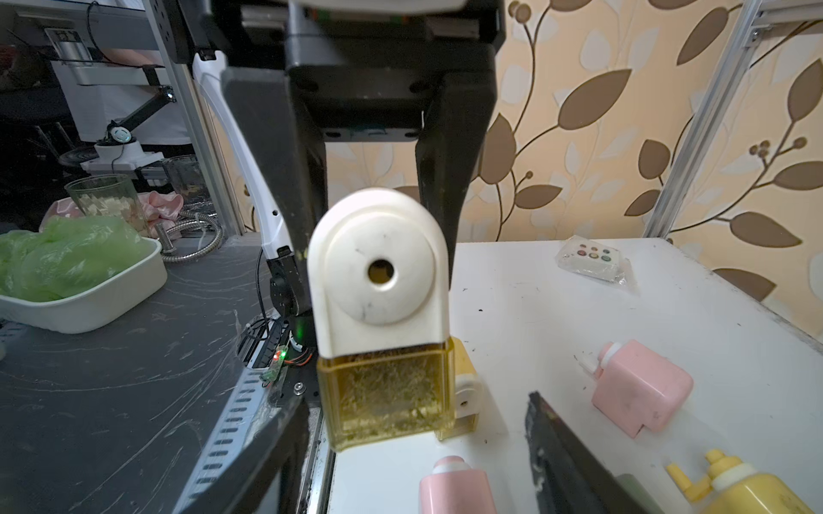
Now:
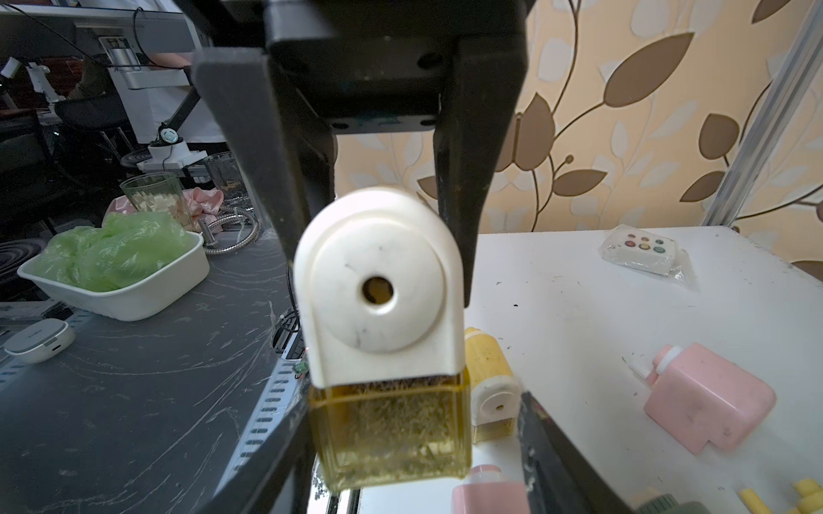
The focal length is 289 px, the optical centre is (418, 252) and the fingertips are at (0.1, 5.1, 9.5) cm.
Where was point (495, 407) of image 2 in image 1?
[460, 403]
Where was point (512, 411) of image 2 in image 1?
[476, 407]
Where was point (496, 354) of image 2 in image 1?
[462, 355]
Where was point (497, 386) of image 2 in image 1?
[462, 382]
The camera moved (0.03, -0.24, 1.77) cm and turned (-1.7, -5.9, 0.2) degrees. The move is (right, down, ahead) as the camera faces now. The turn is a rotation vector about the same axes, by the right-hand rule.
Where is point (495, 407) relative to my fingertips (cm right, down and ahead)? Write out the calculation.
Match in image 1: (460, 403)
Lens distortion: small, but non-square pixels can throw off triangulation
Estimated depth ~ 26.7 cm
Right of the camera ~ 7.1 cm
Down from the camera ~ 13.4 cm
Offset = (right, down, depth) - fingertips = (7.1, 13.4, 26.7) - (0.1, 5.1, 9.5) = (7.0, 8.3, 17.2) cm
Between the fingers? no
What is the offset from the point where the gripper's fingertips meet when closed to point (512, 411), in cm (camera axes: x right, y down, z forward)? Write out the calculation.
Match in image 1: (476, 407)
Lens distortion: small, but non-square pixels can throw off triangulation
Estimated depth ~ 27.3 cm
Right of the camera ~ 8.9 cm
Down from the camera ~ 14.0 cm
Offset = (right, down, depth) - fingertips = (8.9, 14.0, 27.3) - (0.1, 5.1, 9.5) = (8.8, 8.9, 17.8) cm
Between the fingers? no
